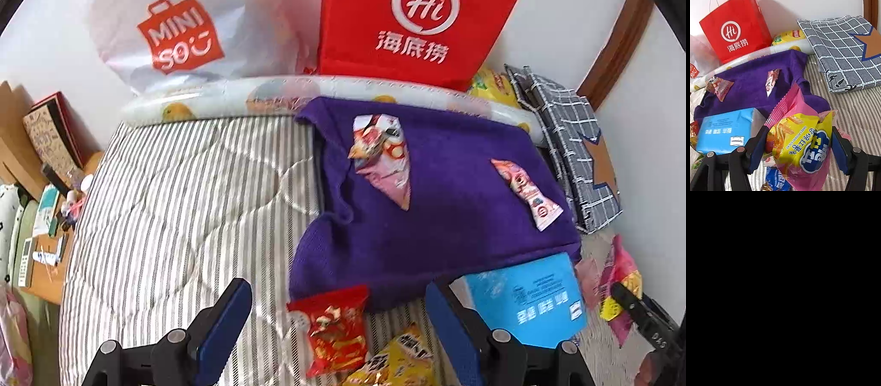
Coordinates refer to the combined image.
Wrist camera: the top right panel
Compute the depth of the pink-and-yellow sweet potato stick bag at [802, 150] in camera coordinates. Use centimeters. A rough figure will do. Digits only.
8
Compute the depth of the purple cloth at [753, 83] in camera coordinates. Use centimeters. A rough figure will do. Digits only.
31
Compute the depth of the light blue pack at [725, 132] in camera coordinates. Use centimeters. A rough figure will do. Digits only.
16
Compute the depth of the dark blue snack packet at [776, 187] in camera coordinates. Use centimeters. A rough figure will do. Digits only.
12
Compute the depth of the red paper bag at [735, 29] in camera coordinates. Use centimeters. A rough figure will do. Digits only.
31
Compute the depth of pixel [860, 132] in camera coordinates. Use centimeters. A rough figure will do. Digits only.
15
